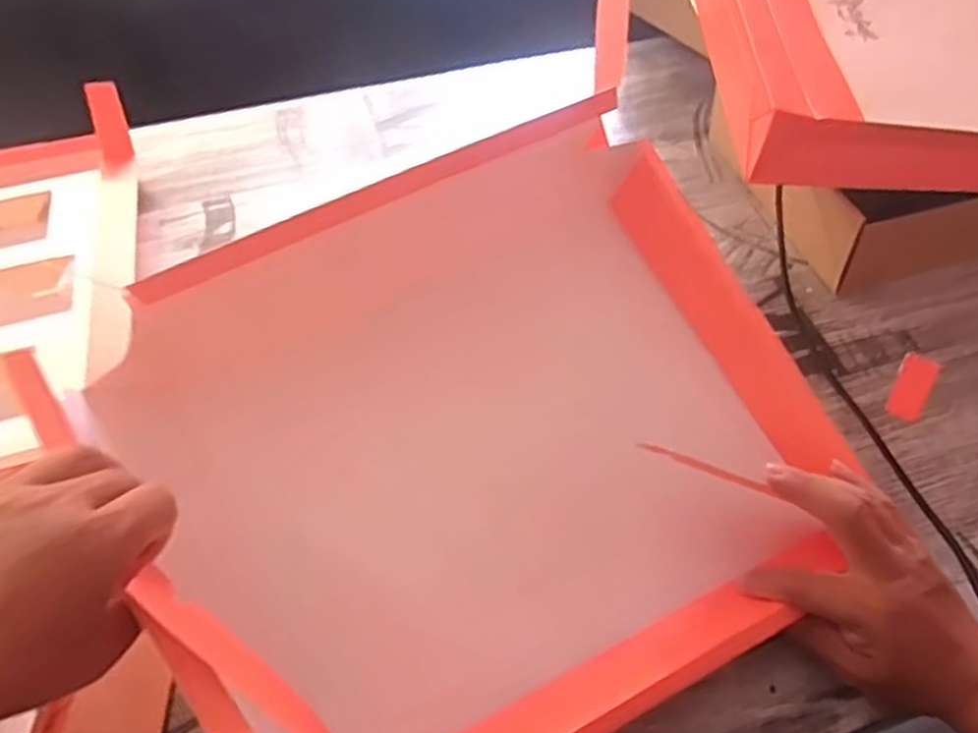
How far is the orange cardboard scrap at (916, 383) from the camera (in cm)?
62.4
